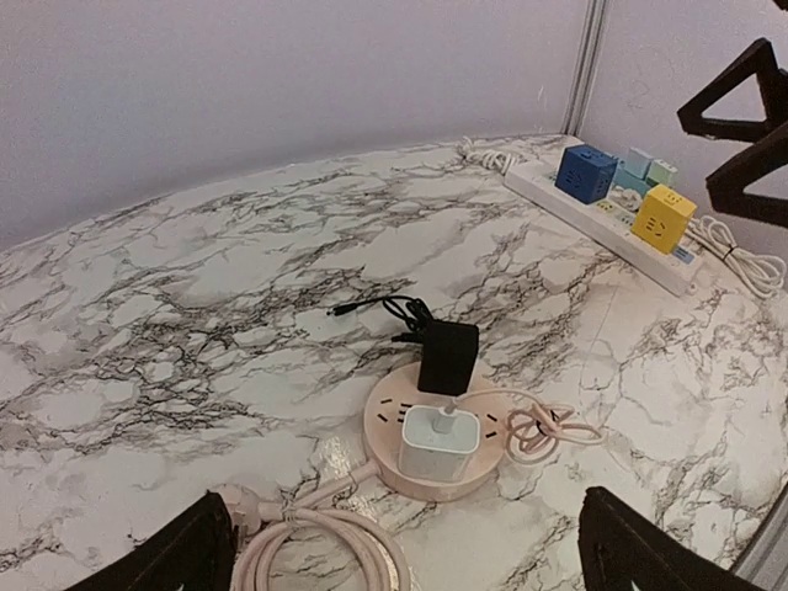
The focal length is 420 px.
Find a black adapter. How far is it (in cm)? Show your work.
Position in the image: (450, 351)
Edge pixels: (422, 354), (475, 362)
Span in pixels = √((475 − 422)² + (362 − 354)²) = 54 px
True span ≈ 3.4 cm
Distance = focal length × true span / span in pixels = 420 × 3.4 / 54 = 26.4 cm
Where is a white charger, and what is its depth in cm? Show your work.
Position in the image: (438, 436)
Edge pixels: (402, 438), (477, 449)
Span in pixels = √((477 − 402)² + (449 − 438)²) = 76 px
True span ≈ 4.1 cm
Distance = focal length × true span / span in pixels = 420 × 4.1 / 76 = 22.7 cm
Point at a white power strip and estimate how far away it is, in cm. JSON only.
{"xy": [606, 222], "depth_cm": 48.1}
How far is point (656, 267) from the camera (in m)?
0.438
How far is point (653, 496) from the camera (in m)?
0.255
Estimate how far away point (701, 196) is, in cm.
61.5
